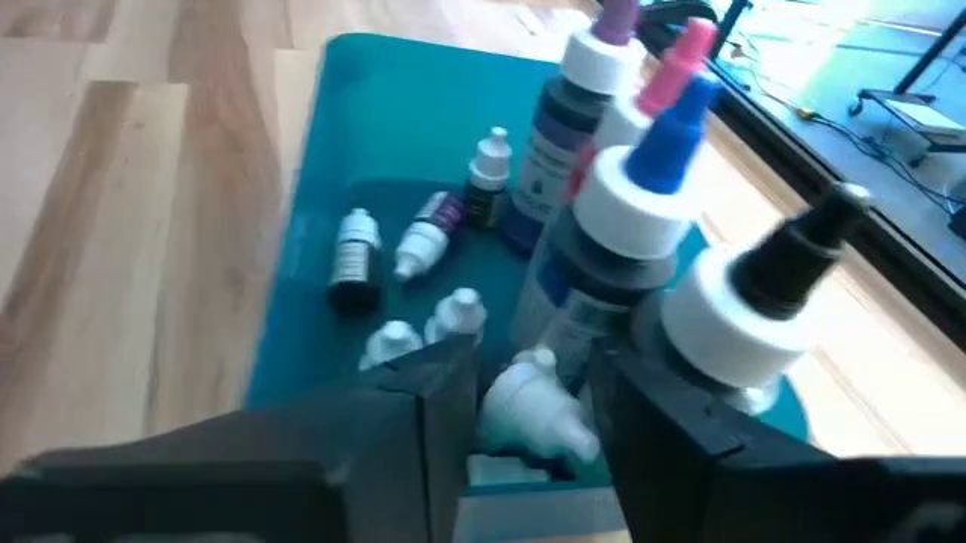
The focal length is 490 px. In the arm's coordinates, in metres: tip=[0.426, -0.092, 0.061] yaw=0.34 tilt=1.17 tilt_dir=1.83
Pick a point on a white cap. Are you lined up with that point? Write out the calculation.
White cap: at (636, 219)
Spot straight below the gripper: (515, 415)
Offset right in the picture ≈ 0.017 m
Offset up in the picture ≈ 0.022 m
Picture right, in the arm's axes = (cos(yaw), sin(yaw)) = (cos(0.34), sin(0.34)) = (0.943, 0.333)
Picture up, in the arm's axes = (-sin(yaw), cos(yaw)) = (-0.333, 0.943)
Move = offset right × picture right + offset up × picture up = 0.017 × (0.943, 0.333) + 0.022 × (-0.333, 0.943) = (0.009, 0.026) m
Goal = tip + move = (0.426, -0.092) + (0.009, 0.026) = (0.435, -0.066) m
Distance to move = √(0.009² + 0.026²) = 0.028 m
Lined up (within 0.02 m)? 0.028 ≥ 0.02, so no
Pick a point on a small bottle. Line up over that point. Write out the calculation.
Small bottle: at (353, 293)
Spot straight below the gripper: (515, 415)
Offset right in the picture ≈ -0.054 m
Offset up in the picture ≈ 0.058 m
Picture right, in the arm's axes = (cos(yaw), sin(yaw)) = (cos(0.34), sin(0.34)) = (0.943, 0.333)
Picture up, in the arm's axes = (-sin(yaw), cos(yaw)) = (-0.333, 0.943)
Move = offset right × picture right + offset up × picture up = -0.054 × (0.943, 0.333) + 0.058 × (-0.333, 0.943) = (-0.070, 0.037) m
Goal = tip + move = (0.426, -0.092) + (-0.070, 0.037) = (0.356, -0.055) m
Distance to move = √((-0.070)² + 0.037²) = 0.079 m
Lined up already (within 0.02 m)? 0.079 ≥ 0.02, so no
